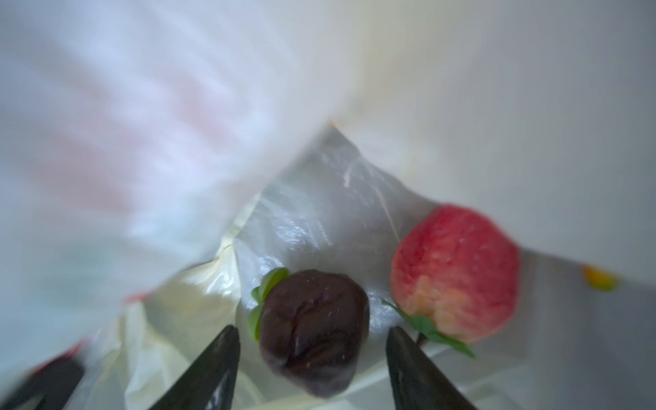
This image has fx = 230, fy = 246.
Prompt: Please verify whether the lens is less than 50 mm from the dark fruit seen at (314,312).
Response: no

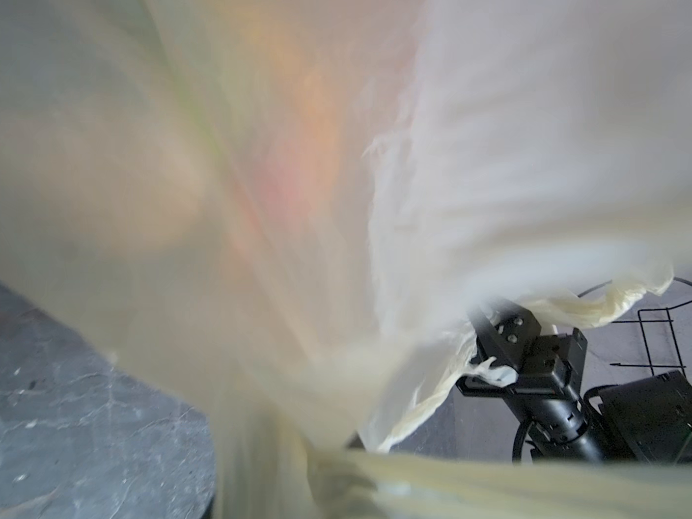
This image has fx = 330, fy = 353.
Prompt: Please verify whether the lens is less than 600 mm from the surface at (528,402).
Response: yes

